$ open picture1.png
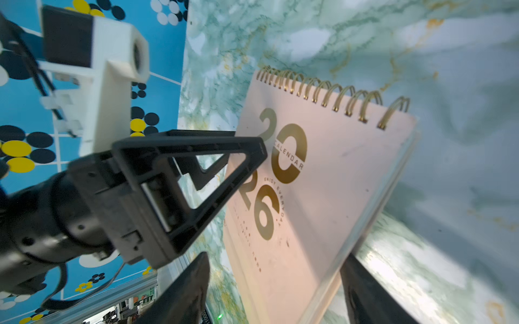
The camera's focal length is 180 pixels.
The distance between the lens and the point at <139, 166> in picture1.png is 10cm.
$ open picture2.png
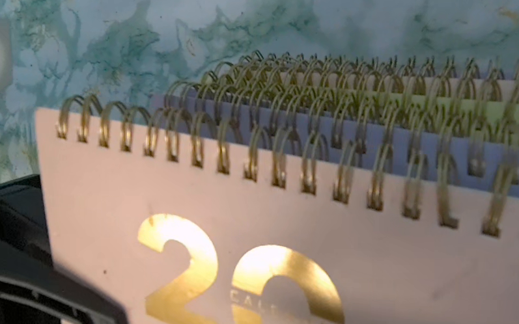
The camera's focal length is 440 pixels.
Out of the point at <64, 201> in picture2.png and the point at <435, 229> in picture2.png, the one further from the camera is the point at <64, 201> in picture2.png.
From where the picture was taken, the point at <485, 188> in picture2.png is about 9cm away.
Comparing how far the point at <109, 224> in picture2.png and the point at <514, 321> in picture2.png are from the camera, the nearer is the point at <514, 321> in picture2.png.
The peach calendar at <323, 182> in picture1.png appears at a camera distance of 11cm.
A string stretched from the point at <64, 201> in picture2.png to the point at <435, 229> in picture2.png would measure 12cm.
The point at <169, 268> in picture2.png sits 14cm from the camera.
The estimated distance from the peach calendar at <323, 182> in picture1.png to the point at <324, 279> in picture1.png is 5cm.
